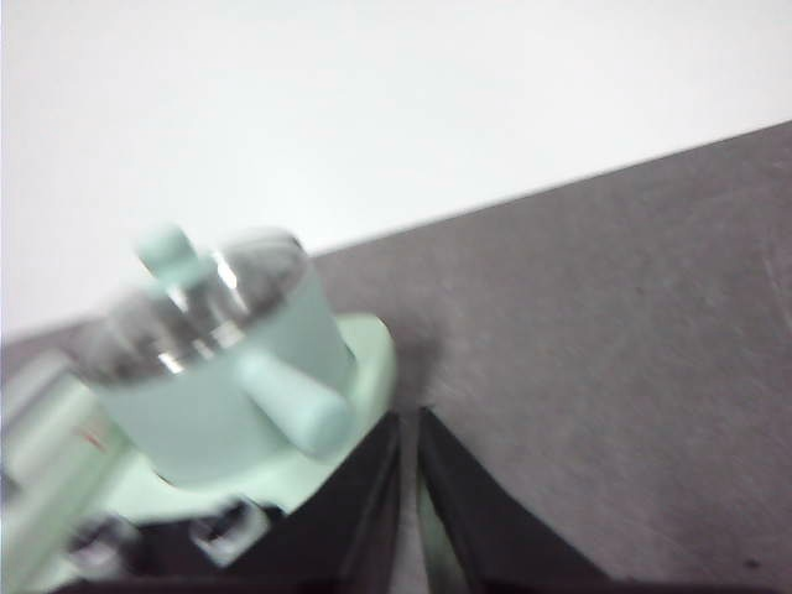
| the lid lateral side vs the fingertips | left |
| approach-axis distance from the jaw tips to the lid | 229 mm |
